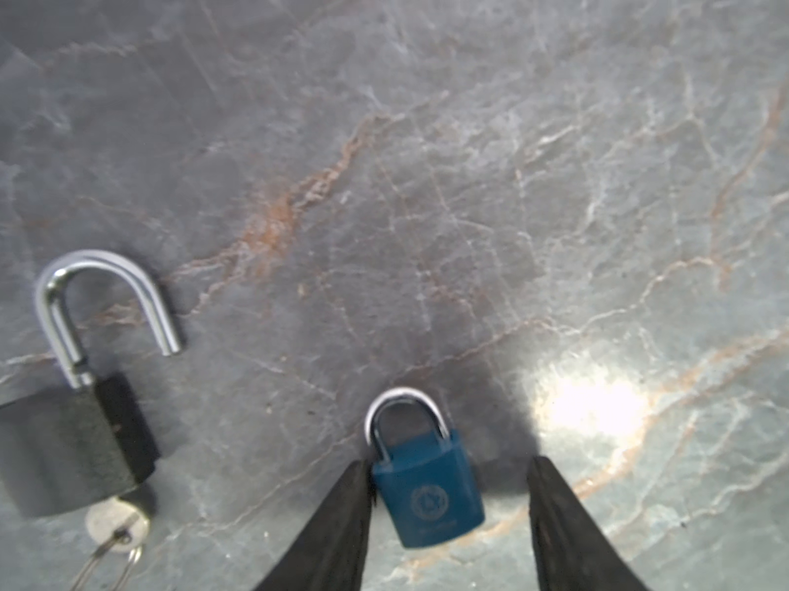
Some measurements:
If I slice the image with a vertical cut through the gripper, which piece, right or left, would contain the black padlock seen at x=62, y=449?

left

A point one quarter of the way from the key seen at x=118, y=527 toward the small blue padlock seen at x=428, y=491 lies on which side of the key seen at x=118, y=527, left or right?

right

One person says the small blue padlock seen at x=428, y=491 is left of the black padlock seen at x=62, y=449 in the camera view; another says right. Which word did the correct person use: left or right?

right

